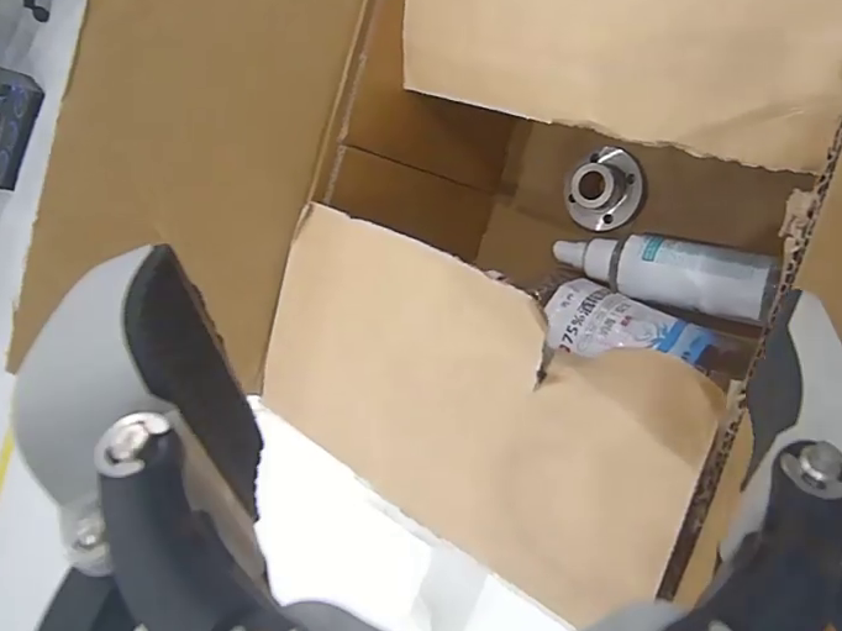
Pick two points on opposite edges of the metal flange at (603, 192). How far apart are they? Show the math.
Physical size ≈ 5.4 cm
Edge pixels: (567, 209), (643, 174)
Size in the image = √((643 − 567)² + (209 − 174)²) = 84 px
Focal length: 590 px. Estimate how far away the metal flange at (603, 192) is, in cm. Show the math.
Depth = focal length × physical size ÷ size in the image = 590 × 5.4 ÷ 84 = 37.9 cm
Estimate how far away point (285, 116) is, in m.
0.29
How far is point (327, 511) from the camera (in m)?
0.51
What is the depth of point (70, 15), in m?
2.20
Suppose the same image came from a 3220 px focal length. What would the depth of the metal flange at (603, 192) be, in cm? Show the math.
Depth = focal length × physical size ÷ size in the image = 3220 × 5.4 ÷ 84 = 207.0 cm
